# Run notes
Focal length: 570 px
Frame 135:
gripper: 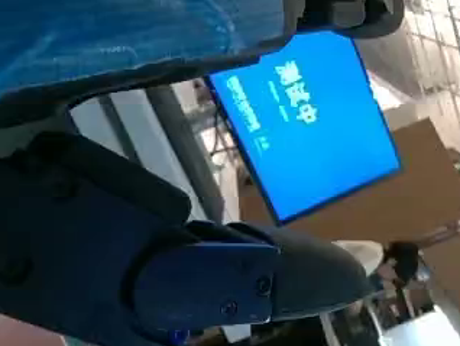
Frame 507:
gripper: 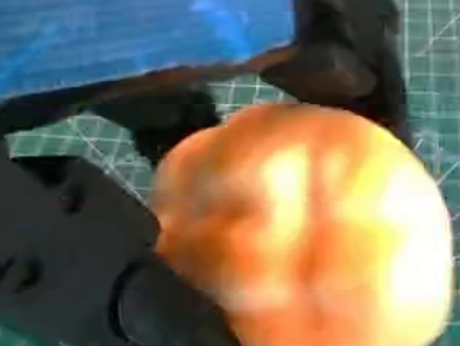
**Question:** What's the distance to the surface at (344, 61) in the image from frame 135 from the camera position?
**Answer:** 129 centimeters

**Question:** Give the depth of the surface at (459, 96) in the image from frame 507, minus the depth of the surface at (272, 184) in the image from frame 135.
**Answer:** -116 centimeters

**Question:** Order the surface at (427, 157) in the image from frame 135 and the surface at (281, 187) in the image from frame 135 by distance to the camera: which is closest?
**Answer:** The surface at (281, 187) in the image from frame 135

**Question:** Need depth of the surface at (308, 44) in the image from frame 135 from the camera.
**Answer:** 127 centimeters

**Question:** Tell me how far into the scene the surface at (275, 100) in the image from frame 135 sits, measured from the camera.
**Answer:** 131 centimeters

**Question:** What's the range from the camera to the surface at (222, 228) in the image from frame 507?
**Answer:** 11 centimeters

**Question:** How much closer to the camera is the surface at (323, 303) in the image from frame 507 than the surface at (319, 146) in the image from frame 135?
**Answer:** 124 centimeters

